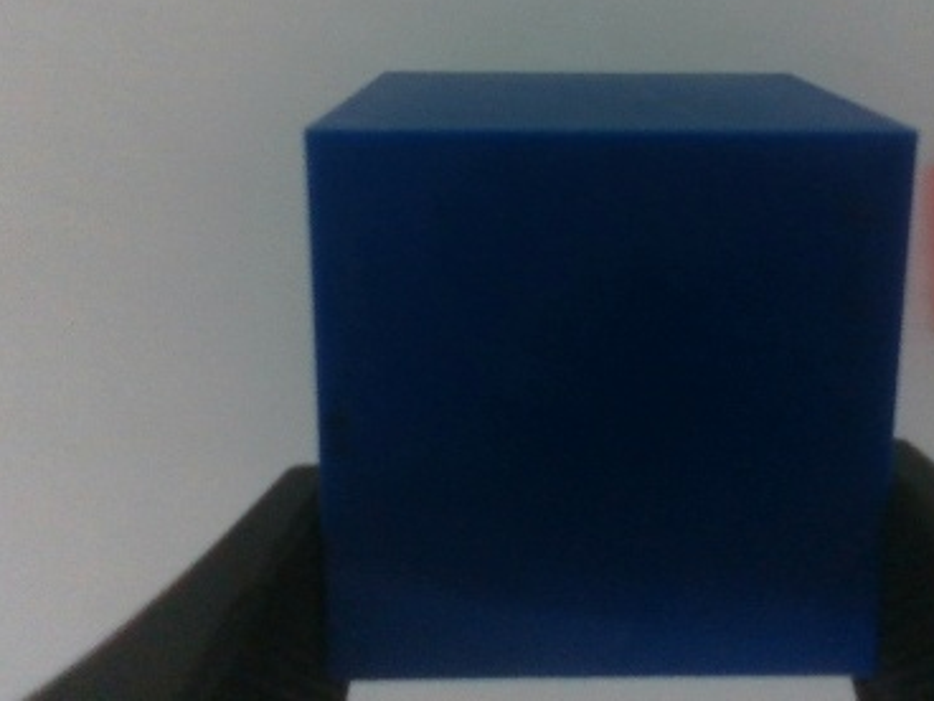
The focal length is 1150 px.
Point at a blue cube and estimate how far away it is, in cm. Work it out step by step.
Location: (602, 372)
Edges: (315, 377), (897, 377)
Apparent span = 897 − 315 = 582 px
True span ≈ 5.5 cm
Distance = focal length × true span ÷ apparent span = 1150 × 5.5 ÷ 582 = 10.9 cm
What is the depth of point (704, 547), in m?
0.108
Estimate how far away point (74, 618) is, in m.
0.318
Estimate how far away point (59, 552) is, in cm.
31.6
